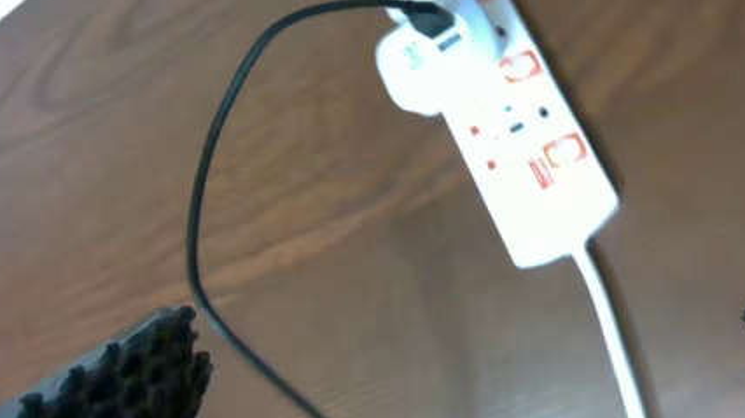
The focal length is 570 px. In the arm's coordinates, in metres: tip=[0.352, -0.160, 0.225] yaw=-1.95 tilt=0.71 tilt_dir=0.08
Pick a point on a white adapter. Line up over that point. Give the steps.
White adapter: at (469, 74)
Spot straight below the gripper: (609, 273)
Error right in the image: about -0.063 m
Error up in the image: about 0.106 m
Image right, in the arm's axes = (cos(yaw), sin(yaw)) = (cos(-1.95), sin(-1.95)) = (-0.370, -0.929)
Image up, in the arm's axes = (-sin(yaw), cos(yaw)) = (0.929, -0.370)
Move = error right * image right + error up * image up = -0.063 * (-0.370, -0.929) + 0.106 * (0.929, -0.370) = (0.122, 0.019) m
New position = tip + move = (0.352, -0.160) + (0.122, 0.019) = (0.474, -0.141) m
Distance to move = sqrt(0.122^2 + 0.019^2) = 0.123 m
Already lined up (within 0.02 m)? 0.123 >= 0.02, so no
